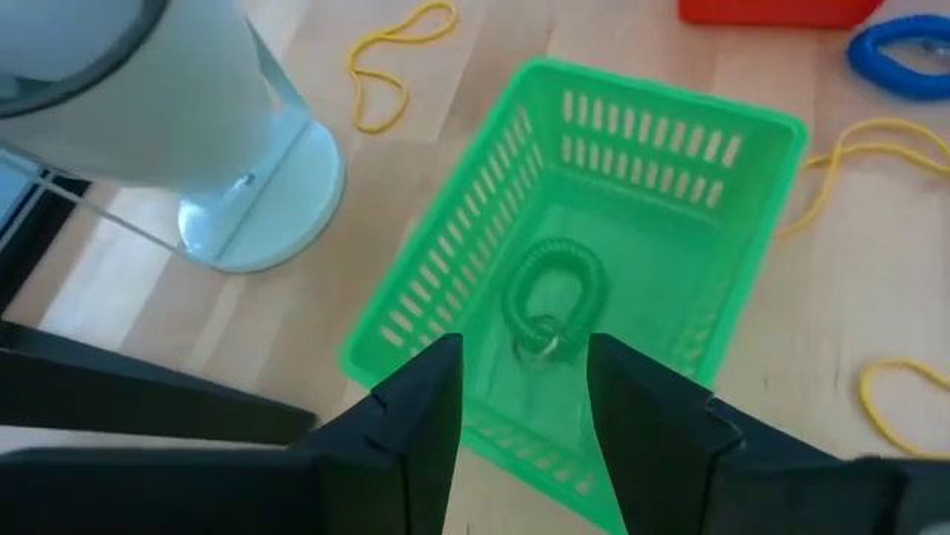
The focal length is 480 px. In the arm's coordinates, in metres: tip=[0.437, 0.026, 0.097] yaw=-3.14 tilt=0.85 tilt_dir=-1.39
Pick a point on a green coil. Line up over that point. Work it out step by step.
Green coil: at (552, 302)
Where the gripper would land: (553, 430)
Offset right in the image ~ 0.003 m
Offset up in the image ~ 0.054 m
Image right, in the arm's axes = (cos(yaw), sin(yaw)) = (cos(-3.14), sin(-3.14)) = (-1.000, -0.002)
Image up, in the arm's axes = (-sin(yaw), cos(yaw)) = (0.002, -1.000)
Move = offset right * image right + offset up * image up = 0.003 * (-1.000, -0.002) + 0.054 * (0.002, -1.000) = (-0.003, -0.054) m
Target = tip + move = (0.437, 0.026) + (-0.003, -0.054) = (0.434, -0.028) m
Distance to move = sqrt((-0.003)**2 + (-0.054)**2) = 0.054 m
Lined up before the move (within 0.02 m)? 0.054 >= 0.02, so no
